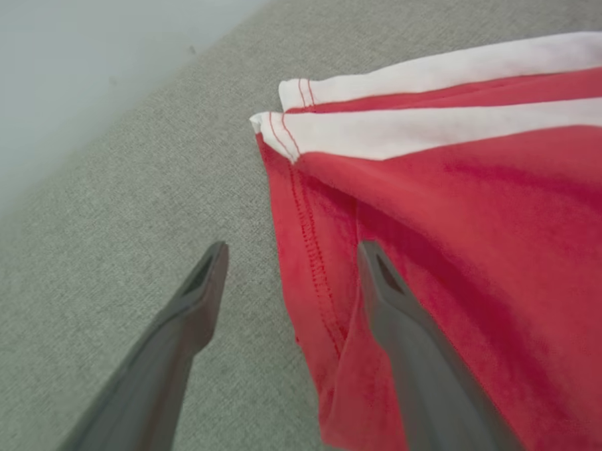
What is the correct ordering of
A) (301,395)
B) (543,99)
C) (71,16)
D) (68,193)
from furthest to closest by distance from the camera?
(71,16)
(68,193)
(543,99)
(301,395)

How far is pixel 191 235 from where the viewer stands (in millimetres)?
153

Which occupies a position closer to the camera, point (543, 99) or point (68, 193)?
point (543, 99)

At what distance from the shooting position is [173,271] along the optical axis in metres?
0.146

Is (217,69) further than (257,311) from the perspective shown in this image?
Yes

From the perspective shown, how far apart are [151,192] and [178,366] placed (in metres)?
0.122

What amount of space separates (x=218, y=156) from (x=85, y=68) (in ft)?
0.780

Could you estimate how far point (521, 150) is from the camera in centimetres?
12.8

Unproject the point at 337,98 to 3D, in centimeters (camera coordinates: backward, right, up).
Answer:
(-16.6, 1.8, 6.4)

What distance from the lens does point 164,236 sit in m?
0.154

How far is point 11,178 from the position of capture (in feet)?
1.014

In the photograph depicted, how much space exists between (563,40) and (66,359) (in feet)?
0.886

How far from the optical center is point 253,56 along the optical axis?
8.30 inches

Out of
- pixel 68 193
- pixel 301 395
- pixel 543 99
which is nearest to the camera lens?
pixel 301 395

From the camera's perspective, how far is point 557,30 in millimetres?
190

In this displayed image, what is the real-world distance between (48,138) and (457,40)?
14.58 inches

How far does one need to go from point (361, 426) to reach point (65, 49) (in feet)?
1.219

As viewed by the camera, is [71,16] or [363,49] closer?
[363,49]

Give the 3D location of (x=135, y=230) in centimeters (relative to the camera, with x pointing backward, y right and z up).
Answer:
(-15.8, -8.3, -0.2)

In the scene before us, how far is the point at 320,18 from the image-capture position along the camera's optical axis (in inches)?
8.65

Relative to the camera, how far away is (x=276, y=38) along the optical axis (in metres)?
0.217

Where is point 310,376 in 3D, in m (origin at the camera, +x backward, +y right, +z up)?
(-0.120, 0.004, -0.058)

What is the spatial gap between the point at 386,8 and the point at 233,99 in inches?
4.71
